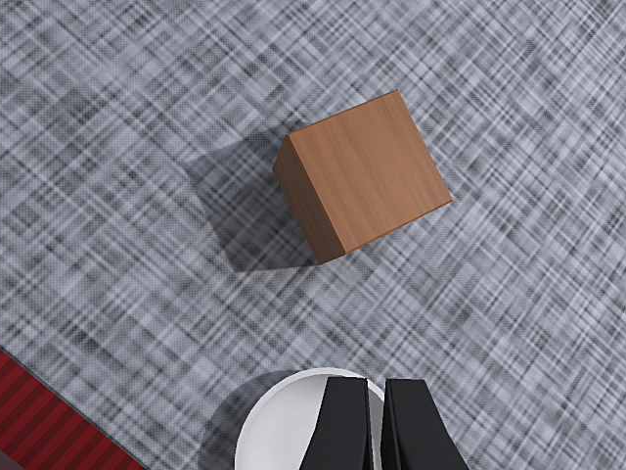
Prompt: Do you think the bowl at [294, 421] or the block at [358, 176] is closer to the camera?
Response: Of the bowl at [294, 421] and the block at [358, 176], the camera is closer to the block.

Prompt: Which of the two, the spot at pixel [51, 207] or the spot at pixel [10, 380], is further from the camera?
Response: When the spot at pixel [51, 207] and the spot at pixel [10, 380] are compared by camera distance, the farther is the spot at pixel [10, 380].

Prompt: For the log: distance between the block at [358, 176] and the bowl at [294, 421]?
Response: The real-world distance between the block at [358, 176] and the bowl at [294, 421] is approximately 126 millimeters.

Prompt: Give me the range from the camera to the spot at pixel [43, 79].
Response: The spot at pixel [43, 79] lies at roughly 255 millimeters from the camera.

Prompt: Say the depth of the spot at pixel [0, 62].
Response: Looking through the camera, the spot at pixel [0, 62] is about 253 millimeters away.

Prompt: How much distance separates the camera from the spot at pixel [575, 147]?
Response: The spot at pixel [575, 147] has a depth from the camera of 307 millimeters.

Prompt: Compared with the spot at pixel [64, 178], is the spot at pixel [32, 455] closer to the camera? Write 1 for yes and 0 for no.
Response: 0

